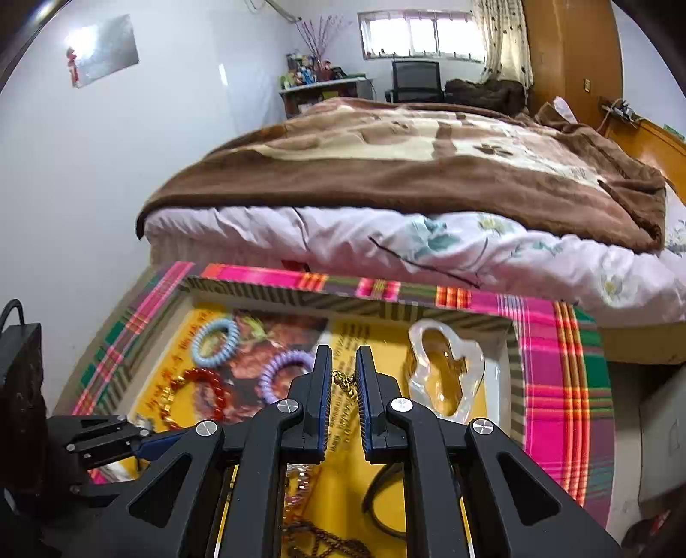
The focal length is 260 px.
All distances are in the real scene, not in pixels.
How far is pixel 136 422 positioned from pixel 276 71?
102.73 inches

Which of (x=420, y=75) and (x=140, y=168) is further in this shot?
(x=420, y=75)

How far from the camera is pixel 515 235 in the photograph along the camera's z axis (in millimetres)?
355

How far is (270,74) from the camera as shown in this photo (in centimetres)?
167.0

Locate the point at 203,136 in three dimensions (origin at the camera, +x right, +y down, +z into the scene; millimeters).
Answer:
(-870, -960, 1307)

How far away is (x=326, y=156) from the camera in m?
0.672

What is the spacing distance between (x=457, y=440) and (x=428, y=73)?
2.598 meters

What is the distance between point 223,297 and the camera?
0.263 m

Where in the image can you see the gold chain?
(343, 380)

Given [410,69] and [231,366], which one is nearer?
[231,366]

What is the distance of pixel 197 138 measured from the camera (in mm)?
1270

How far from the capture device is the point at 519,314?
20.8 cm

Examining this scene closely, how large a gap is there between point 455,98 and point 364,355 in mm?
2292

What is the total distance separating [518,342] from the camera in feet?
0.497

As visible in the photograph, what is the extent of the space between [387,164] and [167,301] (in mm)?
566

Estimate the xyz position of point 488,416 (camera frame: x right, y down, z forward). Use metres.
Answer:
(0.106, 0.092, 0.152)

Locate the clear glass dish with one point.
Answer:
[446,369]

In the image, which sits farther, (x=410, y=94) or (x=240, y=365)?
(x=410, y=94)

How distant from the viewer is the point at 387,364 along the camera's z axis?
19.7 cm
